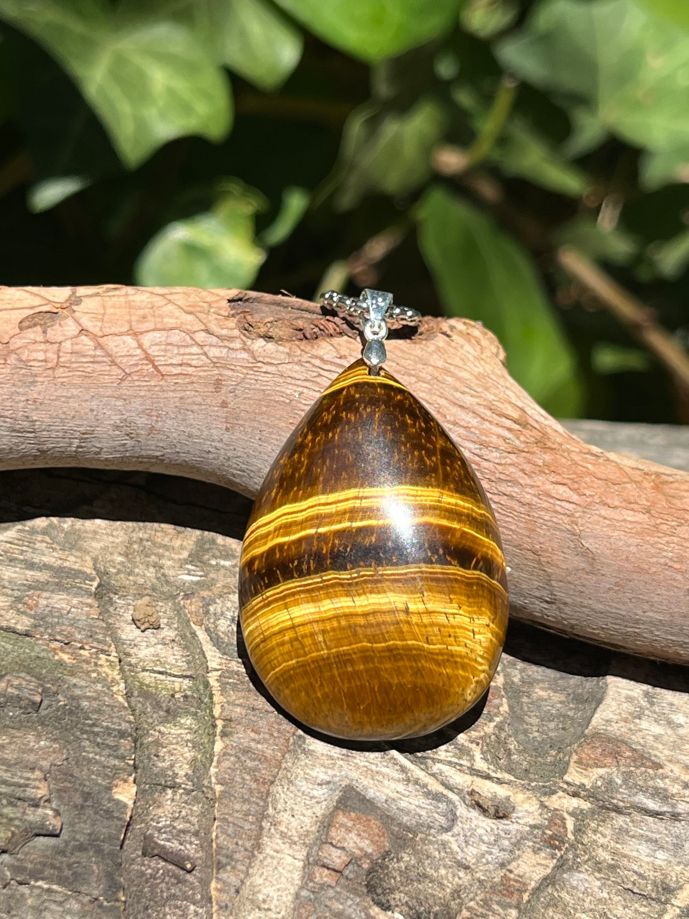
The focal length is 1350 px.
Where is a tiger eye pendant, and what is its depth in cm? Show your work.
Position in the image: (372, 563)
Opposite edges: (365, 291), (379, 736)
Span in the image = sqrt((379 - 365)**2 + (736 - 291)**2) = 445 px
Physical span ~ 4.9 cm
Depth = focal length * physical span / span in the image = 1350 * 4.9 / 445 = 14.9 cm
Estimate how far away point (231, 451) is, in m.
0.162
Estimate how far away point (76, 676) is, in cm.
15.2
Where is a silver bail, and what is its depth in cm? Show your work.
Position in the image: (375, 327)
Opposite edges: (374, 375), (375, 290)
Span in the image = sqrt((375 - 374)**2 + (375 - 290)**2) = 85 px
Physical span ~ 1.0 cm
Depth = focal length * physical span / span in the image = 1350 * 1.0 / 85 = 15.9 cm
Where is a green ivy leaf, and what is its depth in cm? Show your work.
Position in the image: (497, 296)
Opposite edges: (427, 193), (576, 412)
Span in the image = sqrt((576 - 427)**2 + (412 - 193)**2) = 265 px
Physical span ~ 4.3 cm
Depth = focal length * physical span / span in the image = 1350 * 4.3 / 265 = 21.9 cm
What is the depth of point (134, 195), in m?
0.227
